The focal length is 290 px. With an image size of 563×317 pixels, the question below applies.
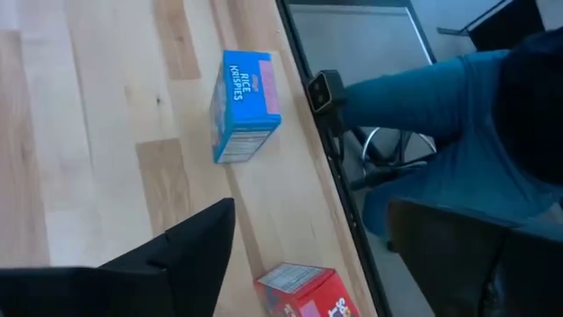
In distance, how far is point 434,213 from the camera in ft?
0.259

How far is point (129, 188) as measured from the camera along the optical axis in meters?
0.299

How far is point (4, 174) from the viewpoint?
263 mm

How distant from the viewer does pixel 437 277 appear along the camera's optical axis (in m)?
0.078

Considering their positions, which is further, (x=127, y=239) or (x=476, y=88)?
(x=476, y=88)

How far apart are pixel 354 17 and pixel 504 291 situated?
1774 millimetres

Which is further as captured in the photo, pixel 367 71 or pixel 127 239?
pixel 367 71

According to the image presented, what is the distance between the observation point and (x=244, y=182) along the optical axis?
349 mm

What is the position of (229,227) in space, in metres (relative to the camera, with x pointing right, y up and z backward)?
(-0.019, -0.023, -0.101)

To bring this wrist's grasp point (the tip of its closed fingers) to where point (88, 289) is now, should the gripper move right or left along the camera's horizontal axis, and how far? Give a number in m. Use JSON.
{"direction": "left", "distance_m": 0.038}

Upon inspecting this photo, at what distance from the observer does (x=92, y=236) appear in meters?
0.275

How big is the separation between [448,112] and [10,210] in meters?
0.824

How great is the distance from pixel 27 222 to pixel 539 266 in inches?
13.91

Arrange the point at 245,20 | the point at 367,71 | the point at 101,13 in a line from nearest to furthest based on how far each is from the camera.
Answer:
the point at 101,13, the point at 245,20, the point at 367,71

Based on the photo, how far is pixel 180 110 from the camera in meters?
0.343

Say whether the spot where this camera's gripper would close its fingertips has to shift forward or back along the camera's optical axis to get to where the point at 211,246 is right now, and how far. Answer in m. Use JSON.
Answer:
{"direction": "back", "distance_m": 0.026}

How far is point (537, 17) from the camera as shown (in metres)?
1.187

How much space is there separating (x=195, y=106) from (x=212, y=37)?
109mm

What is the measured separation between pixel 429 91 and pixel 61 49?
0.744 metres

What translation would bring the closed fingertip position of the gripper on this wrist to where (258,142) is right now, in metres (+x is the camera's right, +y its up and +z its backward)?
(-0.036, 0.038, -0.178)

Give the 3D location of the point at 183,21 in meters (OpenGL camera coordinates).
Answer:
(-0.134, 0.186, -0.377)

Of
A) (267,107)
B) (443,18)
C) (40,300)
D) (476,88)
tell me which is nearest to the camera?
(40,300)

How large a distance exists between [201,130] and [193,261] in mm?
292

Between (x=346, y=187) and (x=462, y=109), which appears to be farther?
(x=462, y=109)

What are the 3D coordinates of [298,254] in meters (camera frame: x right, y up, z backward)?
(0.018, -0.115, -0.351)

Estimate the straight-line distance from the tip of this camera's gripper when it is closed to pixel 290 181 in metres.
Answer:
0.263

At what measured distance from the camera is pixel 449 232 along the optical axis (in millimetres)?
72
